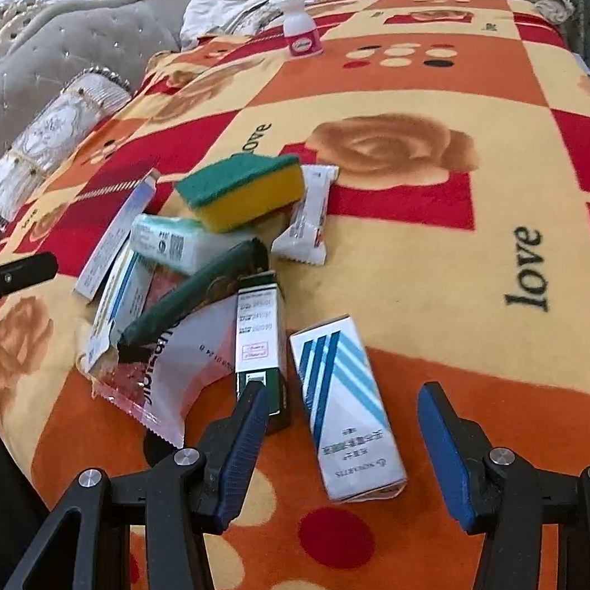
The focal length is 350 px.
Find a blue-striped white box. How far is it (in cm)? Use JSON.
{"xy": [357, 454], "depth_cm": 11.4}
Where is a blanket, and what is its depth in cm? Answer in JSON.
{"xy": [500, 261], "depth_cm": 17.3}
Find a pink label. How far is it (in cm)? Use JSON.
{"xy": [305, 44], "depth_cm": 40.6}
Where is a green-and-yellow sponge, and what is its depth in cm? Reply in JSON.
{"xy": [237, 190], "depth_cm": 17.4}
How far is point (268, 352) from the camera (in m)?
0.151
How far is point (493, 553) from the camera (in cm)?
4.6
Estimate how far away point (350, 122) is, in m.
0.279
